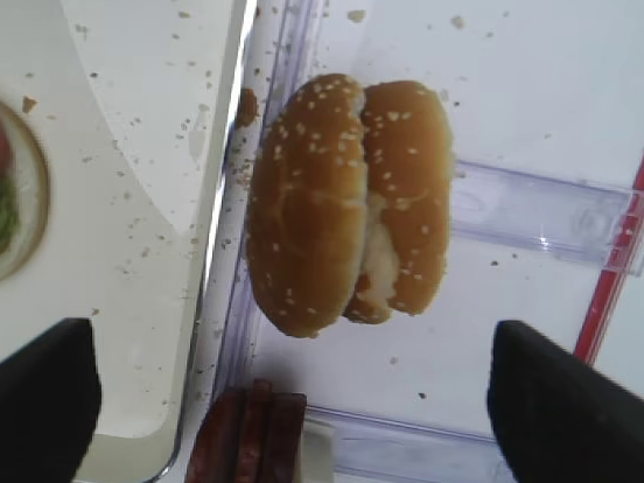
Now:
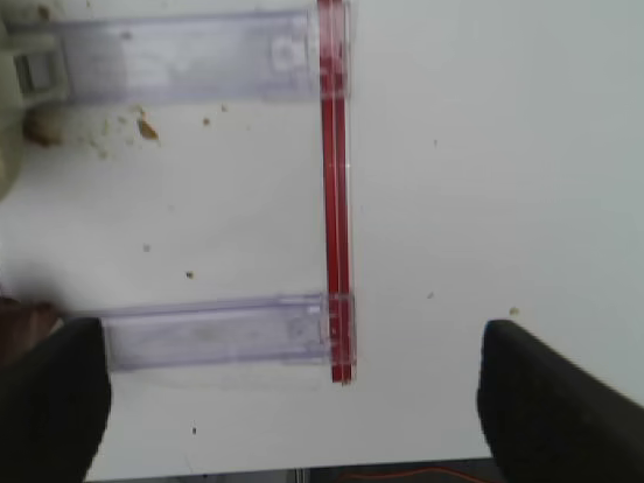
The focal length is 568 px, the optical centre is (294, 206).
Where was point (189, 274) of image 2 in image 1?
[421, 394]
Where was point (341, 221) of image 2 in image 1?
hidden
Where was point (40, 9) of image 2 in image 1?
hidden
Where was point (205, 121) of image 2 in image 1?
[494, 263]
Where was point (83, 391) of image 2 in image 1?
on the gripper
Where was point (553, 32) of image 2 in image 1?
out of view
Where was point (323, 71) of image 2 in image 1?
[618, 246]
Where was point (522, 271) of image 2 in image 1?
out of view
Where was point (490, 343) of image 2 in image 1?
on the gripper
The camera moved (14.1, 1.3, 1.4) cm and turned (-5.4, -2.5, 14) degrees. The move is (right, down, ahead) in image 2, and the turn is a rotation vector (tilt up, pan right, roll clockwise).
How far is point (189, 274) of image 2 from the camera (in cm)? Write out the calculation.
In image 1: (421, 394)
Lens distortion: small
Without the rotation = (421, 394) rotated by (5.4, 2.5, -14) degrees = (479, 300)
Parallax in x = 479 - 189 = 290 px
Pixels from centre = 479 - 294 = 185 px
Depth = (focal length * move right - pixels from centre * move ahead) / parallax = (568 * 14.1 - 185 * 1.4) / 290 = (8008.8 - 259) / 290 = 7749.8 / 290 = 26.7 cm
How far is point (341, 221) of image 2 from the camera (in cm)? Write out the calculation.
In image 1: hidden, so can't triangulate
Depth ~ 26.1 cm
